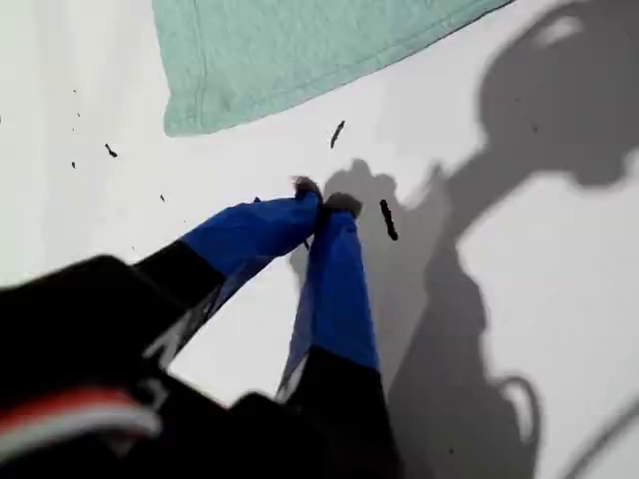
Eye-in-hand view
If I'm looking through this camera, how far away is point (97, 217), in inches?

About 10.6 inches.

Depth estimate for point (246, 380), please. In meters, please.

About 0.238 meters.

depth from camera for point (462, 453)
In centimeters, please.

About 19.3 centimeters.

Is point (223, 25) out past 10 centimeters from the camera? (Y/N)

Y.

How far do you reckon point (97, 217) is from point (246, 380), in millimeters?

About 122 millimeters.

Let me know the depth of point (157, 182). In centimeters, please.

About 24.8 centimeters.

